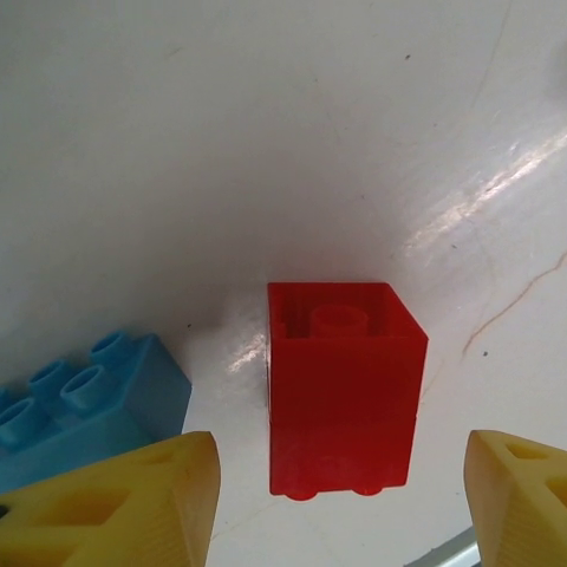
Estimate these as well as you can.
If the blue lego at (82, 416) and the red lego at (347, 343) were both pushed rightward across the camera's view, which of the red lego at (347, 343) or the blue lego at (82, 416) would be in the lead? the red lego
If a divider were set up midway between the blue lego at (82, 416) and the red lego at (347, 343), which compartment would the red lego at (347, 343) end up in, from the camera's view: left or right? right
